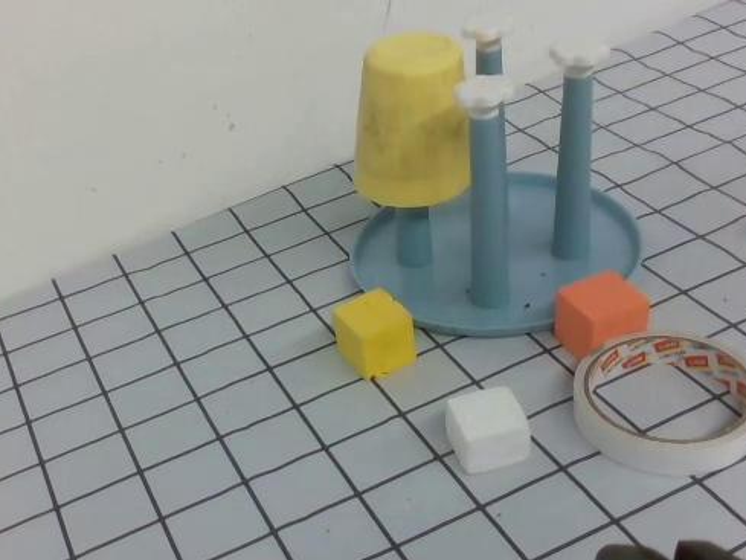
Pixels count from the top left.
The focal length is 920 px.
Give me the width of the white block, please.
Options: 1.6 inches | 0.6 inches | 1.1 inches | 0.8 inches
1.6 inches

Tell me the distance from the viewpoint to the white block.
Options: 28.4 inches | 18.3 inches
18.3 inches

